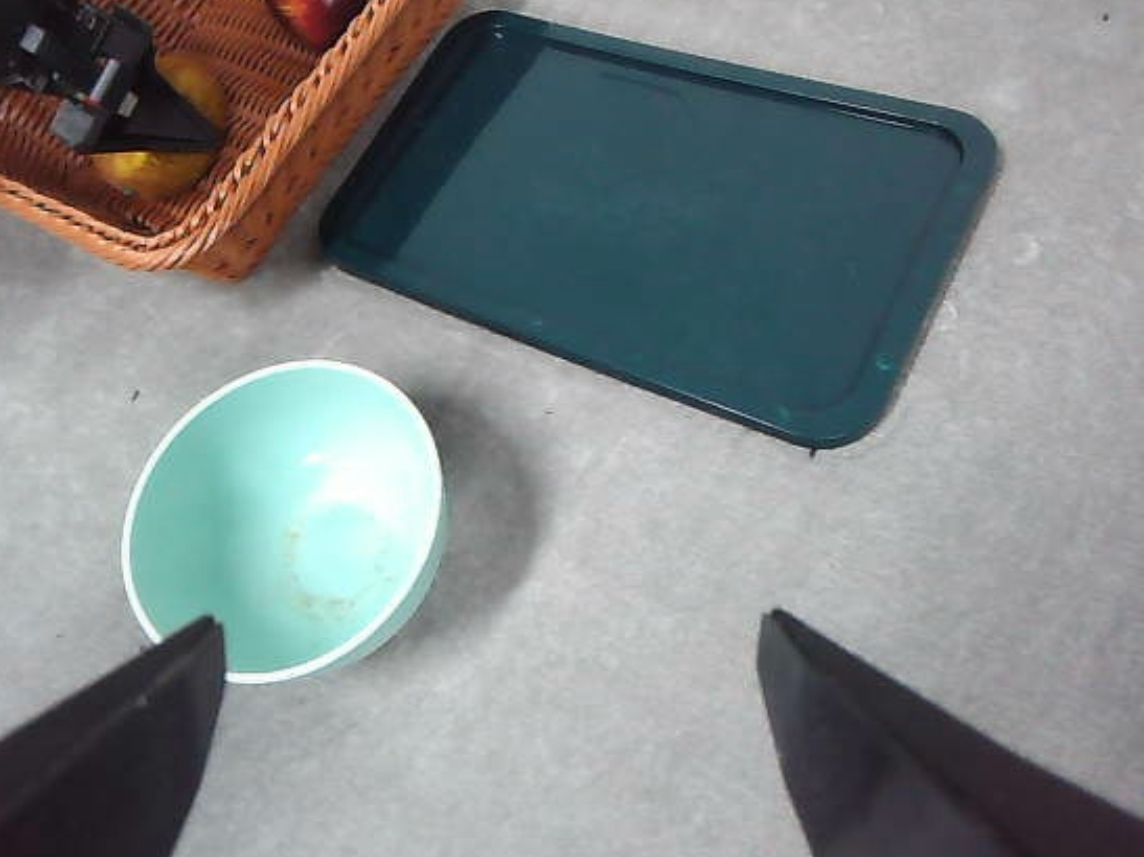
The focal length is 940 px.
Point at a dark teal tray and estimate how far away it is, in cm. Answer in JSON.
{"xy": [733, 237], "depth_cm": 39.9}
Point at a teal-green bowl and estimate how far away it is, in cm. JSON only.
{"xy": [287, 515], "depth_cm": 39.2}
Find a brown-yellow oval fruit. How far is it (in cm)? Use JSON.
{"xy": [143, 174], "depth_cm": 46.0}
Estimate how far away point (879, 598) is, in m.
0.33
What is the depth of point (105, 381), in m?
0.45
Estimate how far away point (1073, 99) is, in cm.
39.3
